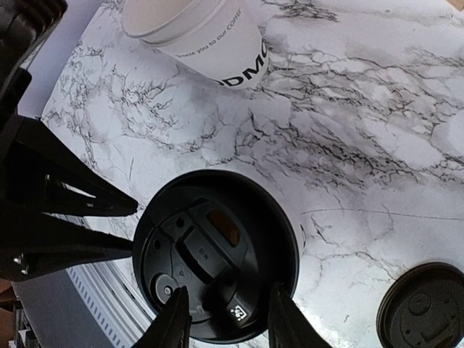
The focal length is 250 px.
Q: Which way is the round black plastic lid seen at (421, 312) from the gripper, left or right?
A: right
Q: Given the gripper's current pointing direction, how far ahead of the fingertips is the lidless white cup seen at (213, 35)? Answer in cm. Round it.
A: 12 centimetres
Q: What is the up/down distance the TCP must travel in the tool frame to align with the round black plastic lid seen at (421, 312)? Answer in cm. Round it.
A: down by 6 centimetres
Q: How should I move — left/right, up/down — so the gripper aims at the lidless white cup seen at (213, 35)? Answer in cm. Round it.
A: left by 1 centimetre / up by 10 centimetres
